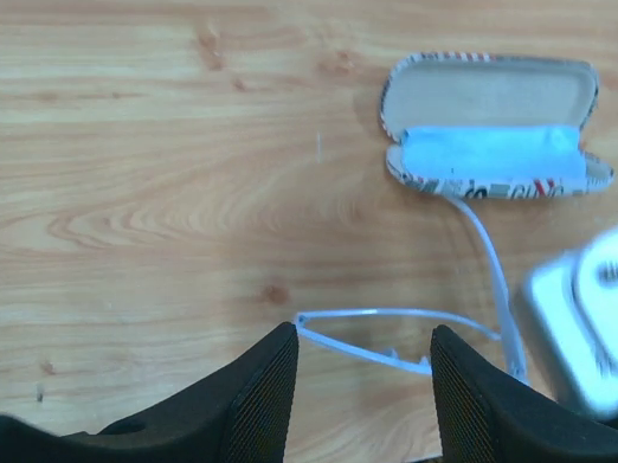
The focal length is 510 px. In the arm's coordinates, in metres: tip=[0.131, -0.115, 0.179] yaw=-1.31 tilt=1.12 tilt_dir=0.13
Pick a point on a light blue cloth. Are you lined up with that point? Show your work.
Light blue cloth: pixel (469, 154)
Spot straight below the gripper: (287, 364)
Offset right in the image ~ 0.116 m
Offset up in the image ~ 0.149 m
Image right, in the arm's axes = (cos(yaw), sin(yaw)) = (cos(-1.31), sin(-1.31)) = (0.258, -0.966)
Image up, in the arm's axes = (-sin(yaw), cos(yaw)) = (0.966, 0.258)
Move = offset right * image right + offset up * image up = 0.116 * (0.258, -0.966) + 0.149 * (0.966, 0.258) = (0.174, -0.074) m
New position = tip + move = (0.131, -0.115) + (0.174, -0.074) = (0.305, -0.189) m
Length of the move = sqrt(0.174**2 + (-0.074)**2) = 0.189 m
Lined up (within 0.02 m)? 0.189 >= 0.02, so no
